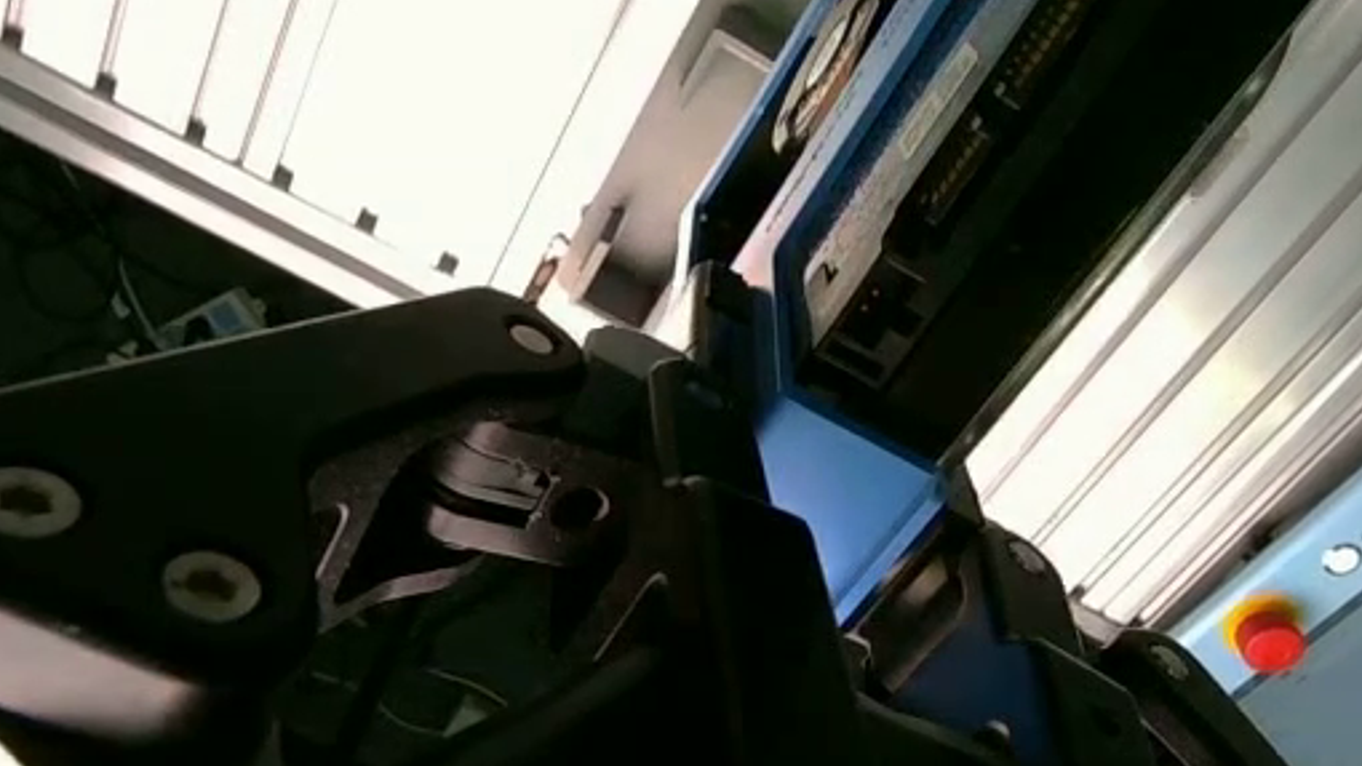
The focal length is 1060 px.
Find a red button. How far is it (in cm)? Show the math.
Position in the image: (1269, 641)
Endpoints: (1257, 614), (1286, 672)
Span in the image = √((1286 - 1257)² + (672 - 614)²) = 65 px
Actual span ≈ 3.0 cm
Distance = focal length · actual span / span in the image = 1060 · 3.0 / 65 = 48.9 cm
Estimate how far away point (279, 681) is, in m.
0.07
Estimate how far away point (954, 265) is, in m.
0.13
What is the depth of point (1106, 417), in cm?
49.8
